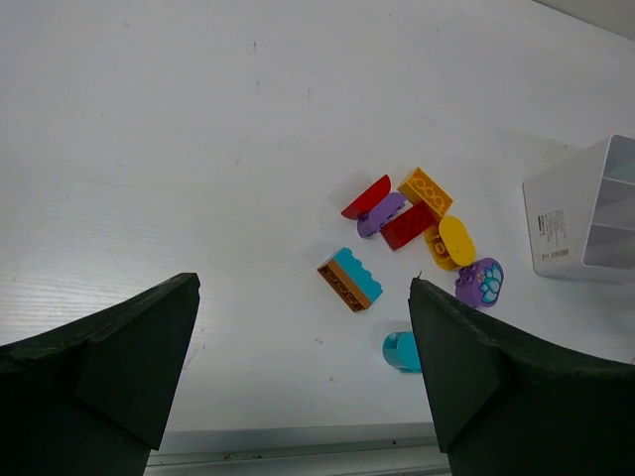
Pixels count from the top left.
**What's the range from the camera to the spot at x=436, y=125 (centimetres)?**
about 53.7 cm

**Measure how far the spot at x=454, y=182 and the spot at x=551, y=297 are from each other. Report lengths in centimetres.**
about 20.6 cm

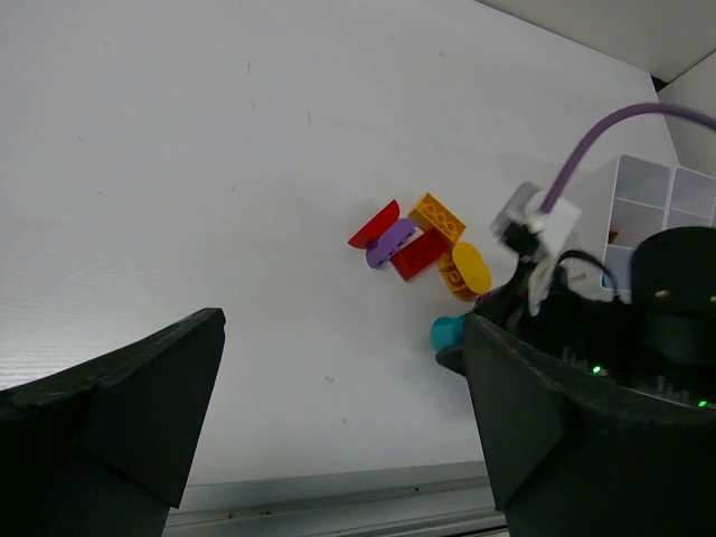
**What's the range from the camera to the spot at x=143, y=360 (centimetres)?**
about 9.6 cm

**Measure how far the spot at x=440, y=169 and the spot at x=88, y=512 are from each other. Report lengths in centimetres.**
about 53.6 cm

